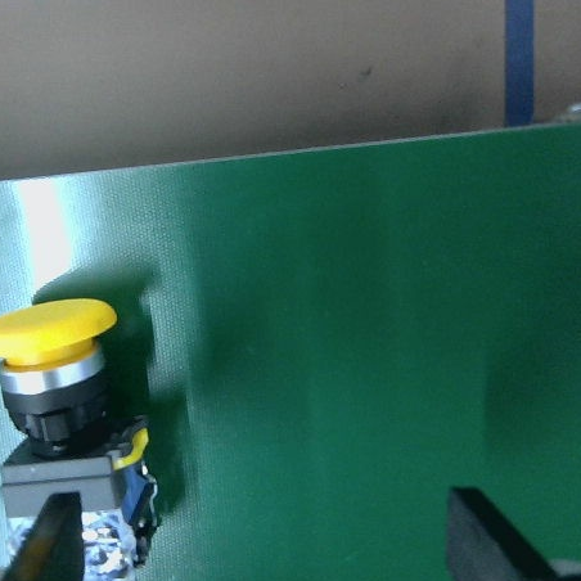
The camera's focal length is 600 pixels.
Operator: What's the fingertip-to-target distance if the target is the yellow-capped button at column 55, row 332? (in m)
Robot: Estimated at 0.071m.
